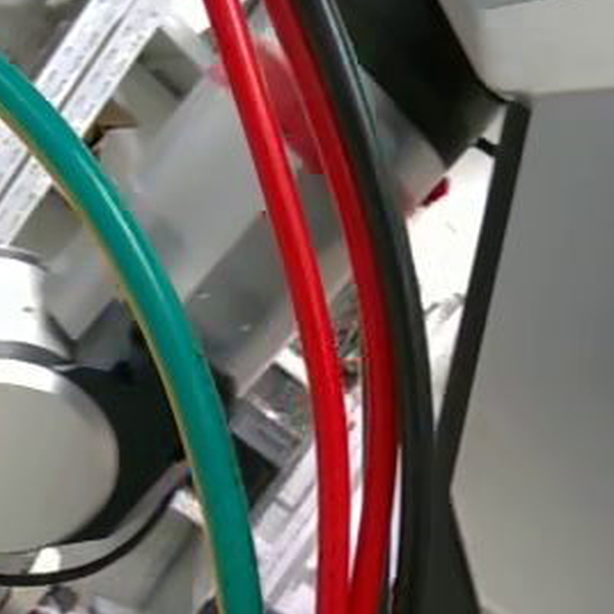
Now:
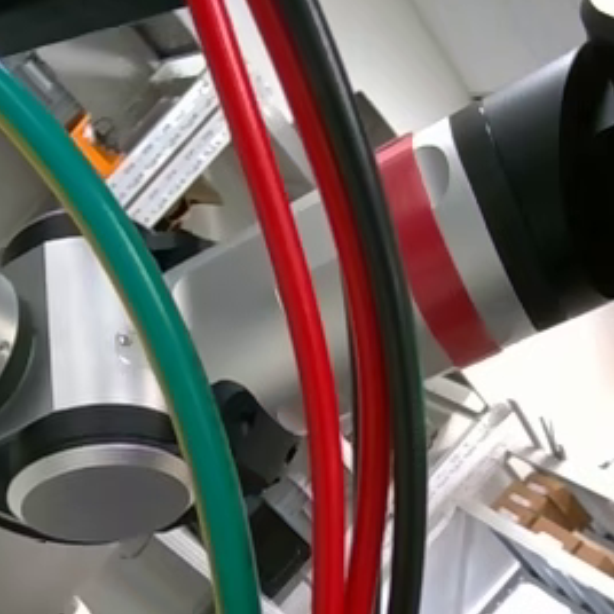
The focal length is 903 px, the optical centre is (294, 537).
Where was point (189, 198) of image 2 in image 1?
[102, 123]
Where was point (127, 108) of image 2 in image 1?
[26, 37]
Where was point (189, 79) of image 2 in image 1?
out of view
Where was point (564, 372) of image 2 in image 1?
hidden
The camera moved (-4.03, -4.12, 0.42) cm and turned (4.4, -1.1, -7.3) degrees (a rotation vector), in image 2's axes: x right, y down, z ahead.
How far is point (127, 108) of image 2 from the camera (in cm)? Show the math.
Match in image 1: (26, 37)
Lens distortion: too large to triangulate
Depth ~ 253.8 cm
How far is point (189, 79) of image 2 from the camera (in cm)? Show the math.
Match in image 1: out of view, so can't triangulate
Depth ~ 243.1 cm
